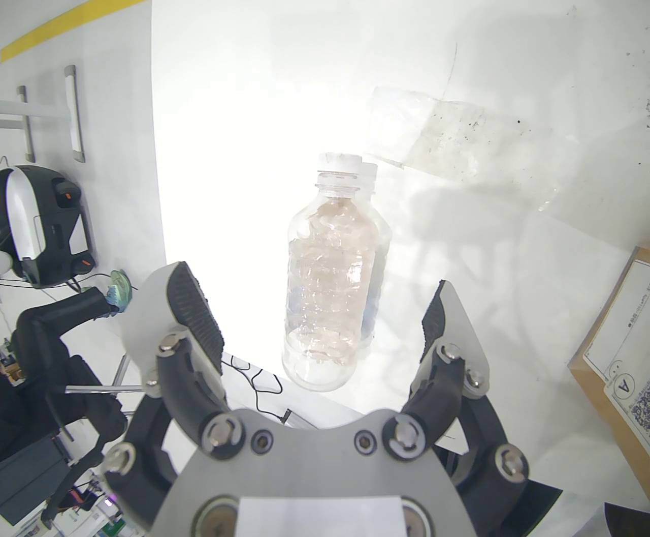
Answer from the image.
Find the distance between the spot at pixel (259, 265) and the camera.
A. 15.6 cm
B. 5.8 cm
C. 25.6 cm
D. 9.5 cm
Answer:
C
Who's closer to the camera, the spot at pixel (167, 42) or the spot at pixel (279, 12)?
A. the spot at pixel (167, 42)
B. the spot at pixel (279, 12)
Answer:
B
the spot at pixel (553, 397) or the spot at pixel (300, 401) nearer to camera
A. the spot at pixel (300, 401)
B. the spot at pixel (553, 397)
Answer:
B
Check whether the spot at pixel (116, 287) lies at a greater depth than the spot at pixel (359, 365).
A. No
B. Yes
Answer:
B
If you measured straight from the spot at pixel (279, 12) to the spot at pixel (300, 401) with a ruler, what would you get?
A. 209.5 cm
B. 135.9 cm
Answer:
B
